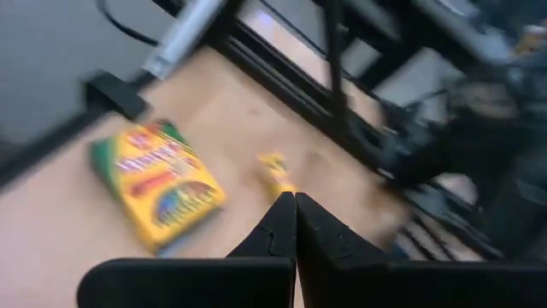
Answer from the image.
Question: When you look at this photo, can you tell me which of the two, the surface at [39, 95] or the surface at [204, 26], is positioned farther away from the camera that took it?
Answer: The surface at [204, 26]

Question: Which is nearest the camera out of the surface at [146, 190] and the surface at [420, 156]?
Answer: The surface at [146, 190]

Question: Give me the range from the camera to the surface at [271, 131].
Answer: 0.359 m

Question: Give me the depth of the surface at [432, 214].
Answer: 0.419 m

